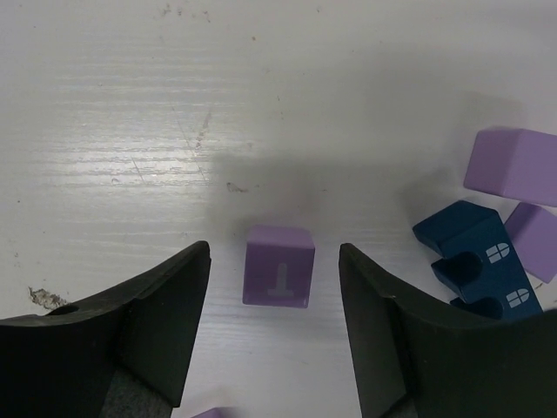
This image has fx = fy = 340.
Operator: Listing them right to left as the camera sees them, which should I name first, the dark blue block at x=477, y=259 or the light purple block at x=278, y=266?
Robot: The dark blue block.
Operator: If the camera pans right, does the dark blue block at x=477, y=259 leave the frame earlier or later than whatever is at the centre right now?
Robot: Later.
